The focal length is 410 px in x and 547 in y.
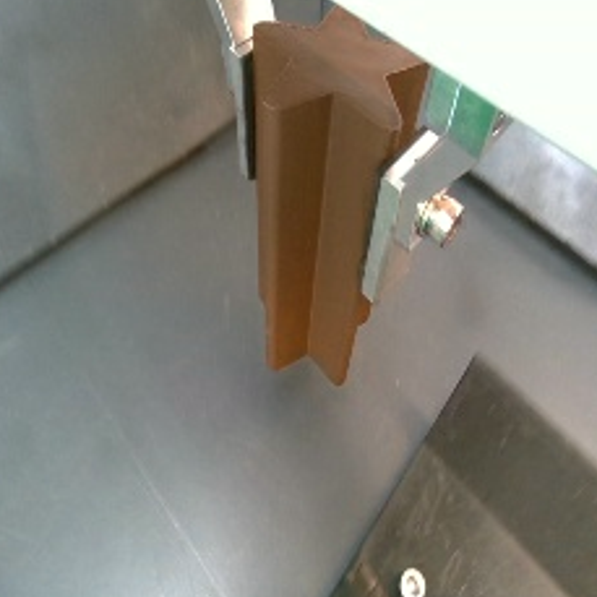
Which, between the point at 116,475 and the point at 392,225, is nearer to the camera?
the point at 392,225

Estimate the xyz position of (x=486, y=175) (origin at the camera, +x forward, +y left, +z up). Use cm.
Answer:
(28.3, -13.0, 6.4)

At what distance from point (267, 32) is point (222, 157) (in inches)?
6.65

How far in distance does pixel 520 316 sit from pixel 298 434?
0.476ft

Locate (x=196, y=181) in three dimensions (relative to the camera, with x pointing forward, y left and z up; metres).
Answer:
(0.278, 0.070, 0.060)

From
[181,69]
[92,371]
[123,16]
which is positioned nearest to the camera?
[92,371]

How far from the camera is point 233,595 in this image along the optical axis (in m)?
0.169

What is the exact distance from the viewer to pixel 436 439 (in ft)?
0.639

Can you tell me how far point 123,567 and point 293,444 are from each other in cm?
8.4

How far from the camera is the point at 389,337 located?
231mm

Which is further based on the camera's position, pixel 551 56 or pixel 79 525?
pixel 79 525

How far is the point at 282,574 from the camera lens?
17.4 centimetres

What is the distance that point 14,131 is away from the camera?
0.729 ft

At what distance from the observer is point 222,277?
243 millimetres

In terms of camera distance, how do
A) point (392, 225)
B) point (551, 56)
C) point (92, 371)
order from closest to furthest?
point (551, 56) → point (392, 225) → point (92, 371)

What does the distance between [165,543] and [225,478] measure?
0.033 m

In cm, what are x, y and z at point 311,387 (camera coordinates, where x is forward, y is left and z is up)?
(21.5, -0.7, -3.5)

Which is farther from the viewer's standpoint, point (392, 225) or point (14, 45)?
point (14, 45)

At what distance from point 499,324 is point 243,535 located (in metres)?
0.169

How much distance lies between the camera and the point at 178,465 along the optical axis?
19.2 cm

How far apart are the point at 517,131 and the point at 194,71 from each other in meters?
0.222

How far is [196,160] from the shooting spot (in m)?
0.288

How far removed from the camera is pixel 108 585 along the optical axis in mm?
168
